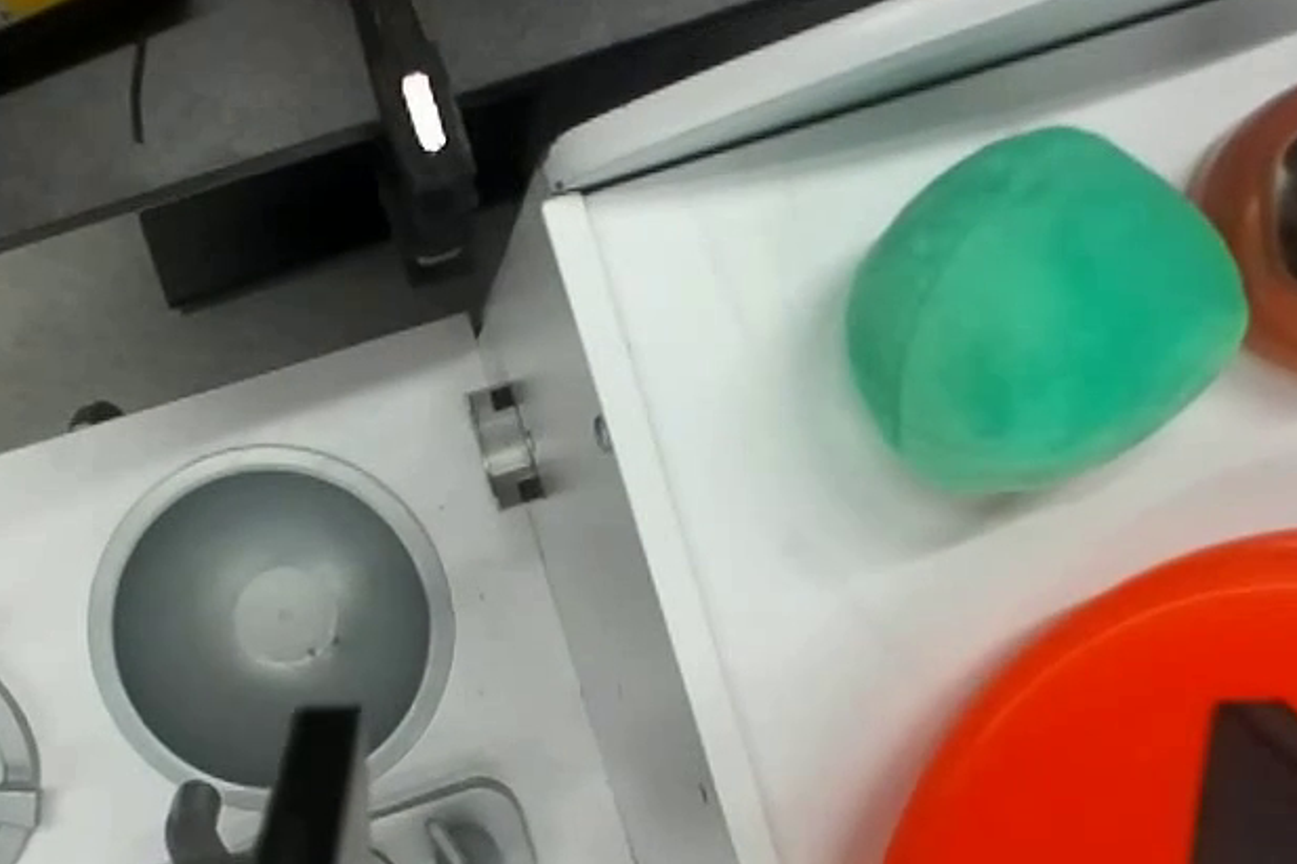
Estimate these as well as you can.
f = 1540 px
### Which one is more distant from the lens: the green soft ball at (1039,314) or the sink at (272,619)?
The sink is the more distant one.

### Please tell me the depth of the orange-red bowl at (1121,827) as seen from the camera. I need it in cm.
Its depth is about 32.0 cm.

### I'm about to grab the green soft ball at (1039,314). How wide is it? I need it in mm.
65 mm

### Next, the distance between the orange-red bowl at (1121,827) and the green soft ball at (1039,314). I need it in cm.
About 12.0 cm, straight-line.

